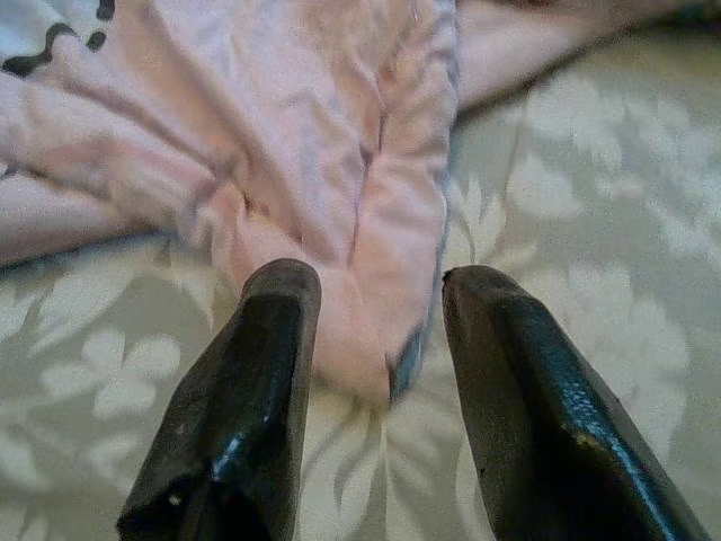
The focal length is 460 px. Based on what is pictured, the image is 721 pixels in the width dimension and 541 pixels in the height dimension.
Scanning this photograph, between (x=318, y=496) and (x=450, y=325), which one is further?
(x=318, y=496)

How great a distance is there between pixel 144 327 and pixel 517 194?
227 millimetres

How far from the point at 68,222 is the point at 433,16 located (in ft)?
0.772

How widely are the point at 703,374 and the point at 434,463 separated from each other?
0.501 ft

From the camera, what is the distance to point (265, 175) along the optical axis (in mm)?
229

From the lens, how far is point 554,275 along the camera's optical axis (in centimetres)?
25.6

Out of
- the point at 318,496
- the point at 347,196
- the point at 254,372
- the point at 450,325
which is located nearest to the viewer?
the point at 254,372

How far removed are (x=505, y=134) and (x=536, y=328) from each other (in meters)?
0.271

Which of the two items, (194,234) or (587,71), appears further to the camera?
(587,71)

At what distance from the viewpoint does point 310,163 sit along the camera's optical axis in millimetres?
237

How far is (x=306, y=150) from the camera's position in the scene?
240 millimetres

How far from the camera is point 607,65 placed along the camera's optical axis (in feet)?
1.176

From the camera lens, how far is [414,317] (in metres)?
0.215

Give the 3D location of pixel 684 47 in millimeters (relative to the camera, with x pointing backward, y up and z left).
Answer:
(-380, 187, -278)

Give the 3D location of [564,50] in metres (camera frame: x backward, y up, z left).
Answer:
(-0.340, 0.165, -0.158)

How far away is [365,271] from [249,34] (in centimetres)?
16.7

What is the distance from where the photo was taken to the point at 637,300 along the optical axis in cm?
25.1

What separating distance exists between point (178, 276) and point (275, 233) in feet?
0.182

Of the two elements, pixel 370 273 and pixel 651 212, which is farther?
pixel 651 212

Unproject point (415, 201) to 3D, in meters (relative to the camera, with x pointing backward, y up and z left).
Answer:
(-0.250, 0.036, -0.032)

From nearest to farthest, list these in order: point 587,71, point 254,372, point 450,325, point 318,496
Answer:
1. point 254,372
2. point 450,325
3. point 318,496
4. point 587,71

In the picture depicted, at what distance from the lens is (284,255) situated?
0.217m

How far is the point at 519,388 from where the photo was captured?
0.063 meters
